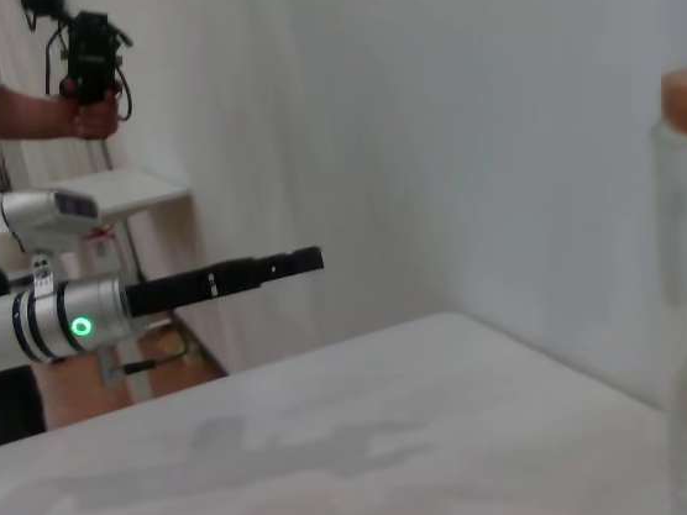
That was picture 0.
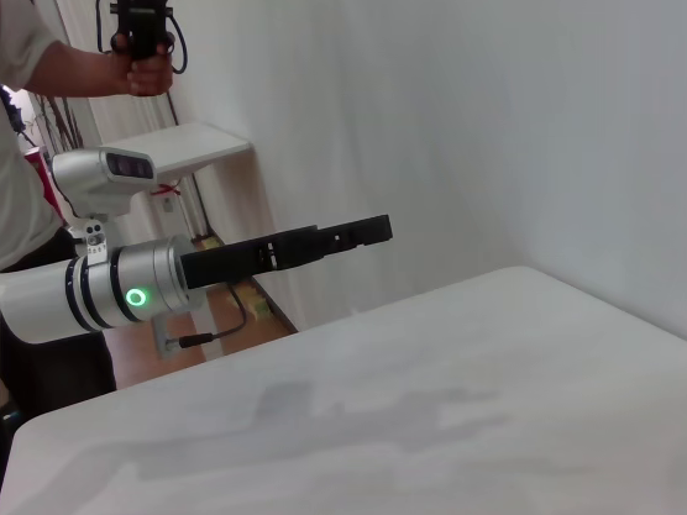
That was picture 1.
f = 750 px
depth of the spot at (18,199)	1.14 m.
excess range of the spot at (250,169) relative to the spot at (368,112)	1.05 m.
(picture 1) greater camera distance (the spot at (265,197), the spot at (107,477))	The spot at (265,197).
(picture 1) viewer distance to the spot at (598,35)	0.69 m.
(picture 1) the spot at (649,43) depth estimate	0.63 m.
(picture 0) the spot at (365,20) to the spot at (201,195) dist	1.16 m.
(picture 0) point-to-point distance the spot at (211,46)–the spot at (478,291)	0.97 m.
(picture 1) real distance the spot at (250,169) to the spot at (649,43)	1.76 m.
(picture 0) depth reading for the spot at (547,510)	0.58 m.
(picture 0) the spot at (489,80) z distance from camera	0.79 m.
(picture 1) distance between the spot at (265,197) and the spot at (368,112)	1.01 m.
